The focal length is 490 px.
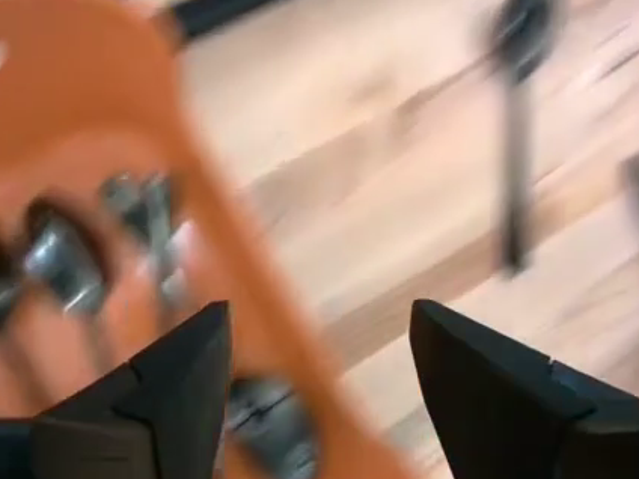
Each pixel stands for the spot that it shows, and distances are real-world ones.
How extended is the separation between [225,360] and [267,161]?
0.23 m

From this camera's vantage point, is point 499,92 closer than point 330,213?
No

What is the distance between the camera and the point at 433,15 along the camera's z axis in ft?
1.13

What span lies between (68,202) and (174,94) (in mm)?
102

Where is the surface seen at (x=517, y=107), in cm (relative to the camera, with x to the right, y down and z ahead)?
(13.8, -9.3, 35.4)

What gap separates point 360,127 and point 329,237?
76mm

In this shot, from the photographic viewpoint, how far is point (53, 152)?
0.27m

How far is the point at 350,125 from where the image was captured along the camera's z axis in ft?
1.06

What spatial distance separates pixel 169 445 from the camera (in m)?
0.06

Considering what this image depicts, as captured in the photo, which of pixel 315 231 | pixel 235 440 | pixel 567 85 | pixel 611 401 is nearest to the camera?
pixel 611 401

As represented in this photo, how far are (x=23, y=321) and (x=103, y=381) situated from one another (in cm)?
23.5

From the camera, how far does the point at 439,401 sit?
0.09 meters

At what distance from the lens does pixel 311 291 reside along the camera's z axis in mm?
306

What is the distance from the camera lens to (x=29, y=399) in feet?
0.83

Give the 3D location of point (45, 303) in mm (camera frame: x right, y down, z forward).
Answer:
(-154, 36, 261)

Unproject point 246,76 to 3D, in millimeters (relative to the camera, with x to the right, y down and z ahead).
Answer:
(-47, -104, 308)

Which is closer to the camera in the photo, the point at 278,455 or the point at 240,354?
the point at 278,455

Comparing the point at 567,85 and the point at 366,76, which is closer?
the point at 366,76

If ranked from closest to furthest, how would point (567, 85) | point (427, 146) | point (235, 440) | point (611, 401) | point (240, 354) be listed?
point (611, 401)
point (235, 440)
point (240, 354)
point (427, 146)
point (567, 85)

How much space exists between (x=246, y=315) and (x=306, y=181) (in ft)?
0.30

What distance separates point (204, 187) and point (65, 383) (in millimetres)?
135

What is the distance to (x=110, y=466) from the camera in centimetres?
4.5

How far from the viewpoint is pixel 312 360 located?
253mm
